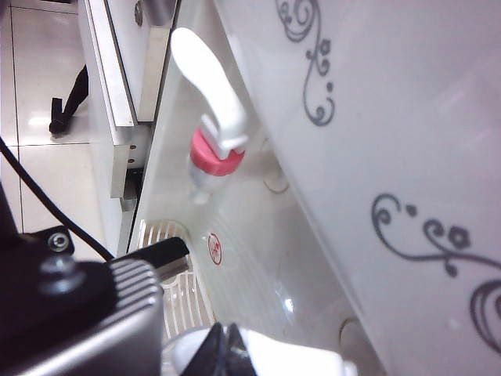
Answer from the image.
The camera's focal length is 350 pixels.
**Question:** What does the arm have to do, in the gripper's frame, to bring its fingertips to the red-collared tap near (213,160)?
**Answer:** That's 0.008 metres left, 0.019 metres up and 0.059 metres forward.

**Question:** By how much, and which way, is the drip grille near (168,259) off to the side of the gripper?
**Answer:** For the drip grille near (168,259): 0.027 metres left.

